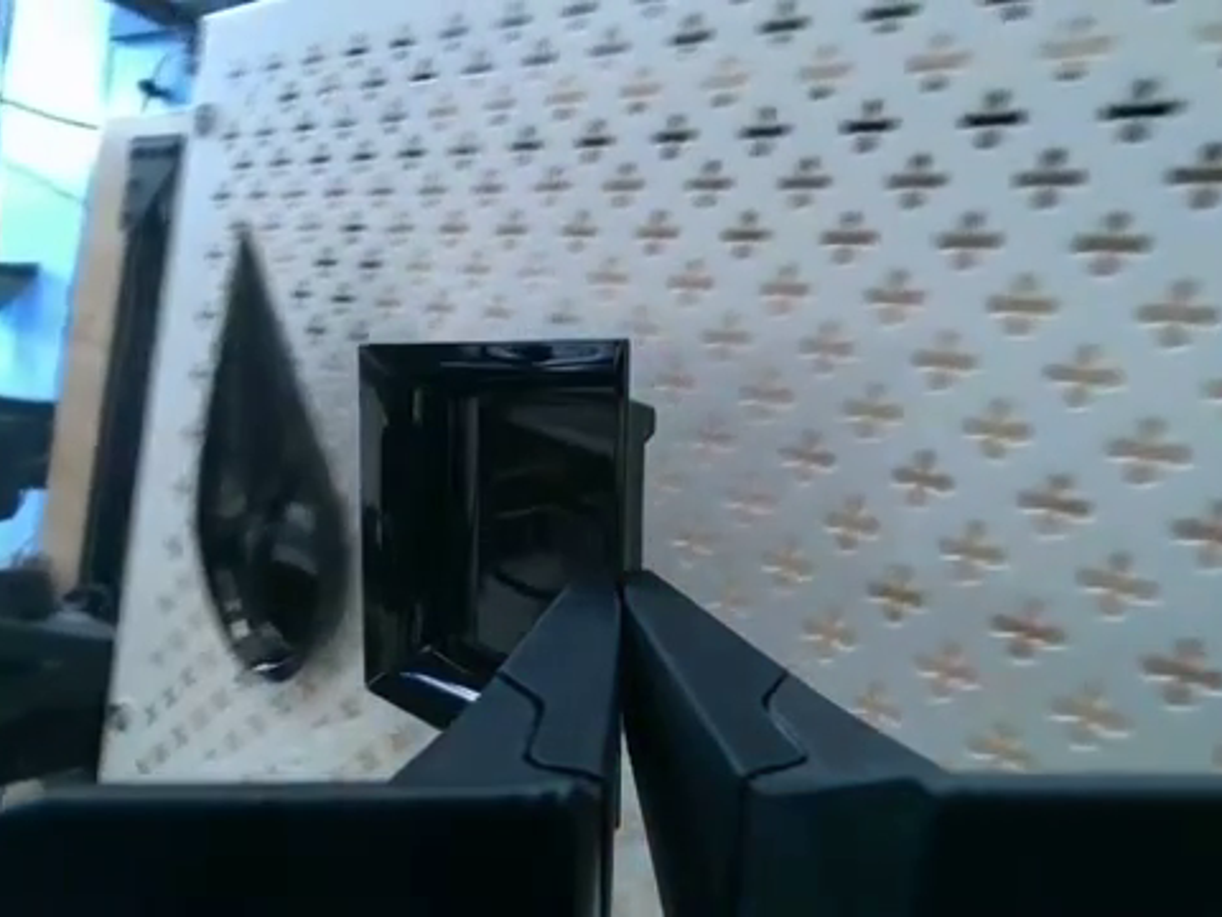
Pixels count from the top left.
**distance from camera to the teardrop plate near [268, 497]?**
Approx. 173mm.

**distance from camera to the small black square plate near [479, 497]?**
Approx. 129mm.

